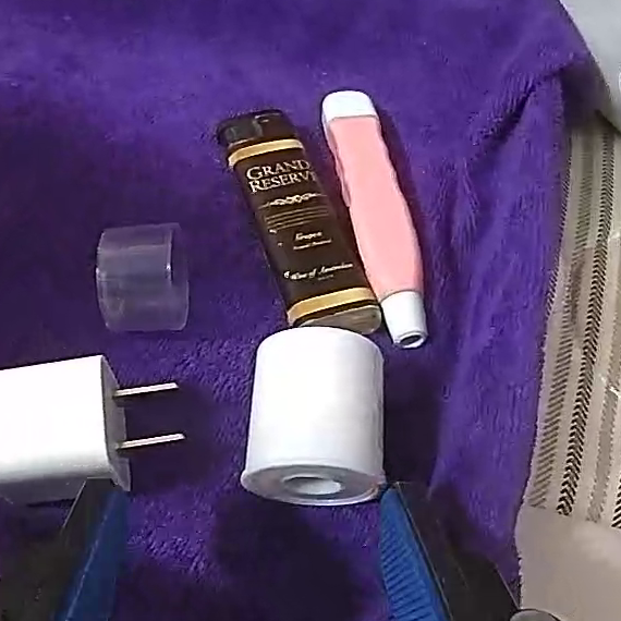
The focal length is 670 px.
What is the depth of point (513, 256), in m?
0.150
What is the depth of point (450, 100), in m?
0.199
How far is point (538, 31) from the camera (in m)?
0.176
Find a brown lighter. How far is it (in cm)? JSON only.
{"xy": [301, 223], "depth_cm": 17.8}
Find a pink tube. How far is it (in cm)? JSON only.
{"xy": [372, 212], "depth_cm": 17.7}
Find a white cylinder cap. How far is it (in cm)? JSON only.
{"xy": [314, 419], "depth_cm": 13.1}
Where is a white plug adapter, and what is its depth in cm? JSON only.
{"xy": [56, 430], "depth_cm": 13.5}
